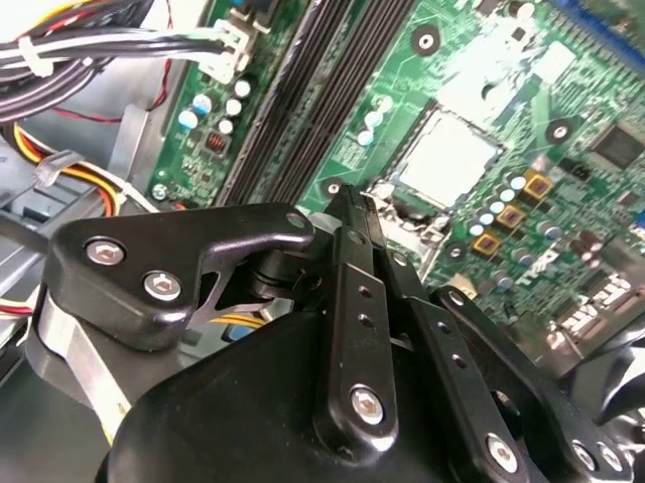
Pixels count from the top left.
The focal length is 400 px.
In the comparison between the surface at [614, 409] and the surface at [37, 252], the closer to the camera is the surface at [37, 252].
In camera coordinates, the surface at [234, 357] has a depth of 6.8cm.
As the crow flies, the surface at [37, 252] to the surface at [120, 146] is 7.5cm.
